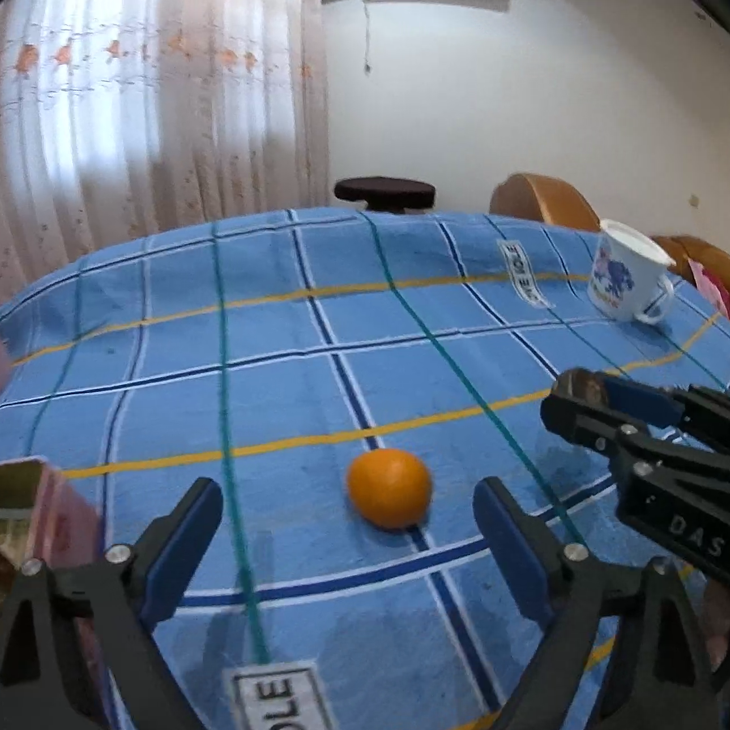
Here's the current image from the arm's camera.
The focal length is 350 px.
Let me check the distance from the pink tin at column 68, row 510 to the round orange at column 389, row 496. No need to be exact.
Looks like 15 centimeters.

How wide is the round orange where the fingers would close on it? No need to be exact.
About 4 centimeters.

what depth is the pink tin at
No need to be exact.
11 centimeters from the camera.

